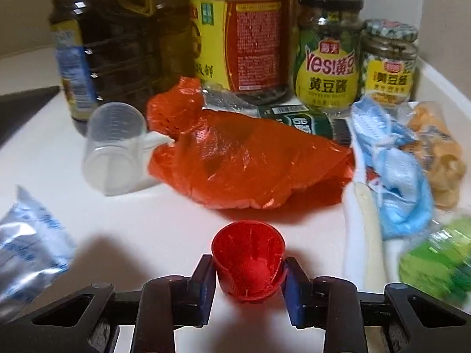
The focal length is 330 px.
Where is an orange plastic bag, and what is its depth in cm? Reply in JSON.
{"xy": [245, 165], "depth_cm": 18.7}
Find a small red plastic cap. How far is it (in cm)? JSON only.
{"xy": [249, 260], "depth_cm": 14.7}
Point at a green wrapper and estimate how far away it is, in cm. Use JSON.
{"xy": [446, 268], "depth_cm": 13.5}
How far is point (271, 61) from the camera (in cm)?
32.6
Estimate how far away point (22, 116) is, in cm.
37.7
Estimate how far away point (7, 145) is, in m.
0.33
